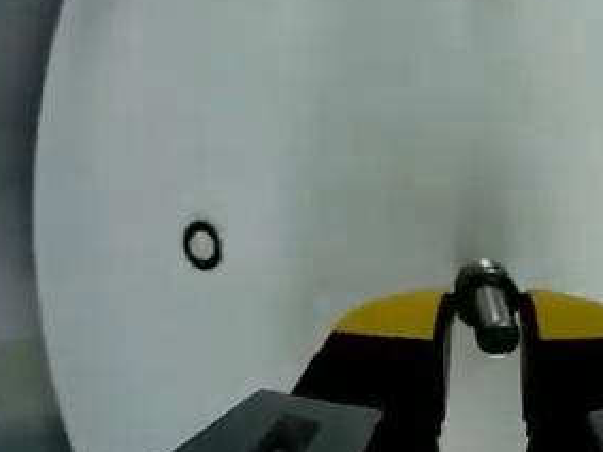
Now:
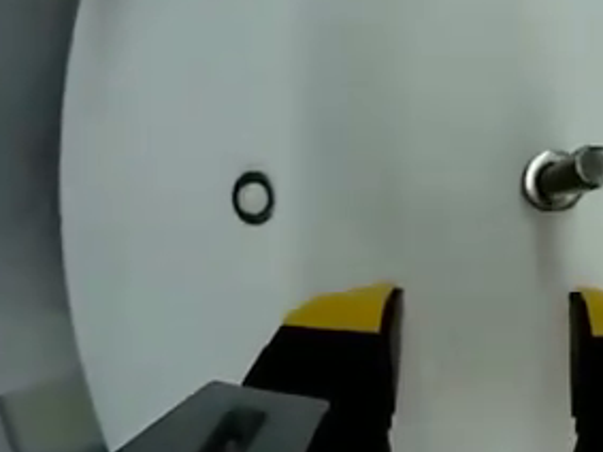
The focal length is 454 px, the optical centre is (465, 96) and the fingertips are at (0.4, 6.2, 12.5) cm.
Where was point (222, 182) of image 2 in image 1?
[175, 226]
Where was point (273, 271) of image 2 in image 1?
[219, 312]
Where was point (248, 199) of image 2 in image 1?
[197, 246]
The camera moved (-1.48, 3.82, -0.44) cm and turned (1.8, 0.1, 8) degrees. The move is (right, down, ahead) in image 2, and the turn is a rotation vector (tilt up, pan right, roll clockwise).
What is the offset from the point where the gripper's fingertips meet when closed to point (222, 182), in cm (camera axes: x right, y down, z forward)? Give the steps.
In image 1: (175, 226)
Lens distortion: too large to triangulate
Estimated depth ≈ 14.9 cm
Right of the camera ≈ -9.0 cm
Down from the camera ≈ 3.2 cm
From the fingertips = (right, down, depth) - fingertips = (-9.0, 3.2, 14.9) - (0.4, 6.2, 12.5) = (-9.4, -3.0, 2.4) cm
Between the fingers? no
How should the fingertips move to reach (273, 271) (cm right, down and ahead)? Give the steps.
In image 1: (219, 312)
Lens distortion: too large to triangulate
Estimated depth ≈ 14.1 cm
Right of the camera ≈ -6.7 cm
Down from the camera ≈ 6.2 cm
From the fingertips = (right, down, depth) - fingertips = (-6.7, 6.2, 14.1) - (0.4, 6.2, 12.5) = (-7.1, 0.0, 1.6) cm
Between the fingers? no
